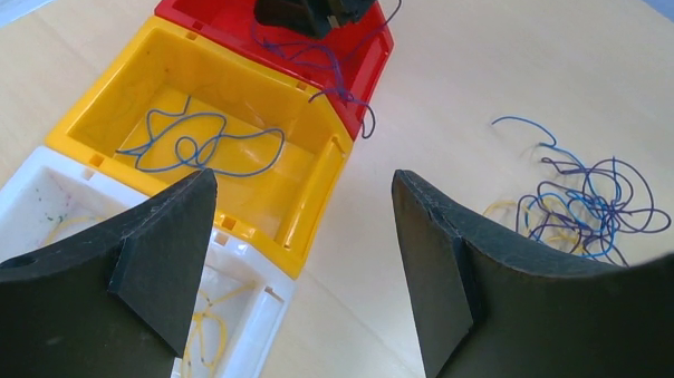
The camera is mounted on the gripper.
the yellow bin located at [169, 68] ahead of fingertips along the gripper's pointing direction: 7.0 in
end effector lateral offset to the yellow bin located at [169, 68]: left: 4.5 in
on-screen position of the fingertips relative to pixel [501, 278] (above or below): above
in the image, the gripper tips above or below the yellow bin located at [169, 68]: below
